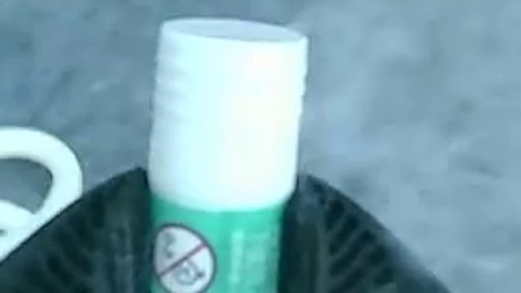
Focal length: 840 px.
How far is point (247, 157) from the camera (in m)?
0.117
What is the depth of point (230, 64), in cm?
11.6
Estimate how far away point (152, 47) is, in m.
0.183
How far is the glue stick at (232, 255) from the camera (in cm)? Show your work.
Physical size ≈ 1.8 cm
Endpoints: (154, 248), (277, 259)
Size in the image = √((277 − 154)² + (259 − 248)²) = 123 px
Distance from the camera = focal length × physical size ÷ size in the image = 840 × 1.8 ÷ 123 = 12.3 cm
